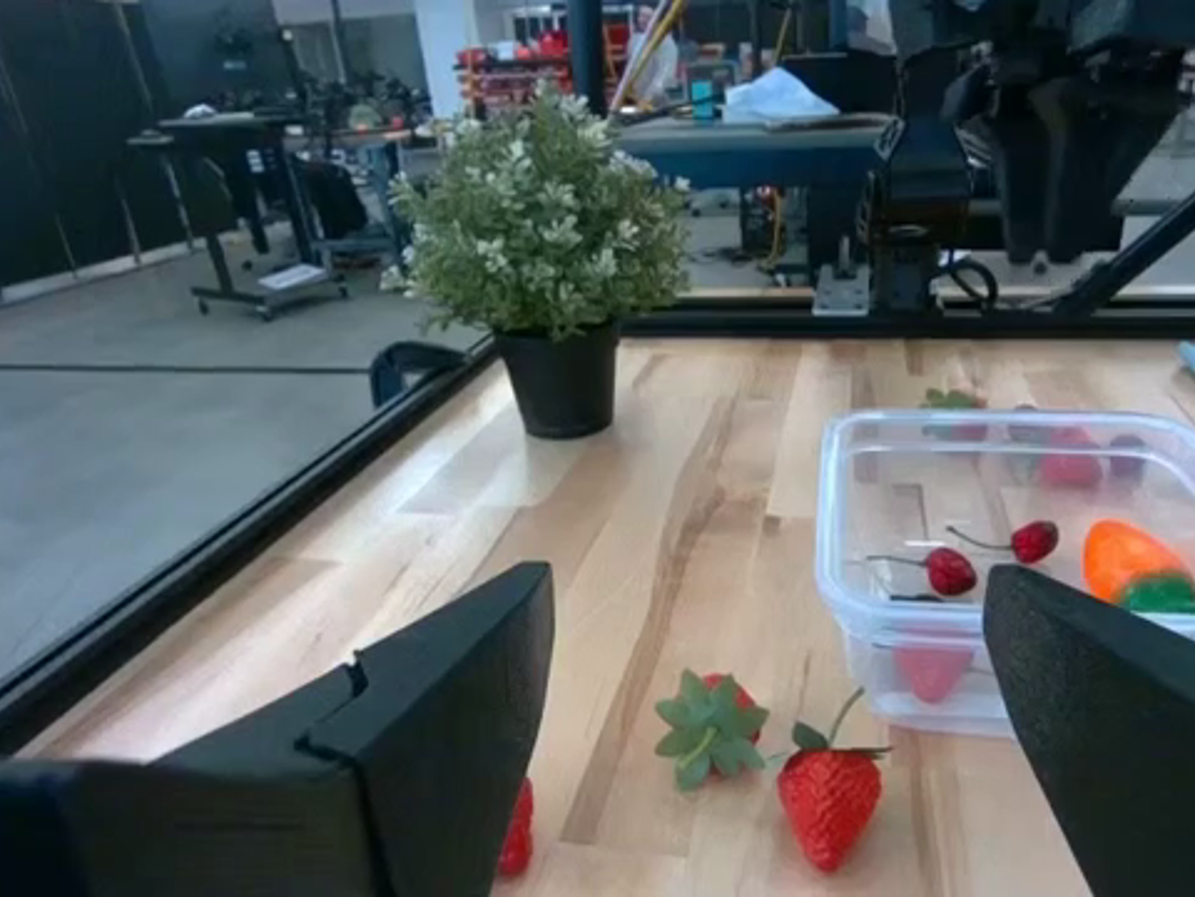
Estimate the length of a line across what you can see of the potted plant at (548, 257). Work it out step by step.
Real span ≈ 13.5 cm
Opposite edges: (483, 325), (640, 162)
Span in the image = sqrt((640 - 483)^2 + (325 - 162)^2) = 226 px
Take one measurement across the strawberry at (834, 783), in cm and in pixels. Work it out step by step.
Real span ≈ 3.3 cm
Opposite edges: (782, 804), (877, 768)
Span in the image = sqrt((877 - 782)^2 + (804 - 768)^2) = 102 px
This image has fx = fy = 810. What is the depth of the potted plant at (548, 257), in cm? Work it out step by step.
Distance from the camera = focal length * real span / span in the image = 810 * 13.5 / 226 = 48.4 cm
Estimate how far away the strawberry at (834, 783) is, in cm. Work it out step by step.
Distance from the camera = focal length * real span / span in the image = 810 * 3.3 / 102 = 26.2 cm
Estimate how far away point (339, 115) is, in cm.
345.9
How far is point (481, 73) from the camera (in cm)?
309.6
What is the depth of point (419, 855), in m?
0.067
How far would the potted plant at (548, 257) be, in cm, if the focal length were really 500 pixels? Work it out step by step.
Distance from the camera = focal length * real span / span in the image = 500 * 13.5 / 226 = 29.9 cm
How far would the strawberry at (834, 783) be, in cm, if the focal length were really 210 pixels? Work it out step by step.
Distance from the camera = focal length * real span / span in the image = 210 * 3.3 / 102 = 6.8 cm
